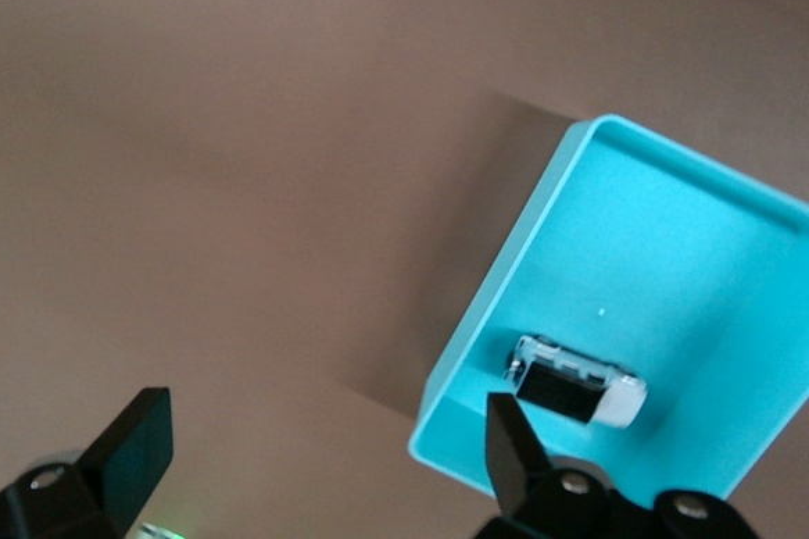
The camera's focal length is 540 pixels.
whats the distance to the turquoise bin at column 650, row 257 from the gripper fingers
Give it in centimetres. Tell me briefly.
It's 42.3cm.
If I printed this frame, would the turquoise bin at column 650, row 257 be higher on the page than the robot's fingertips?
Yes.
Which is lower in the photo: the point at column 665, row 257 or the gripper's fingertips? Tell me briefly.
The gripper's fingertips are lower in the photo.
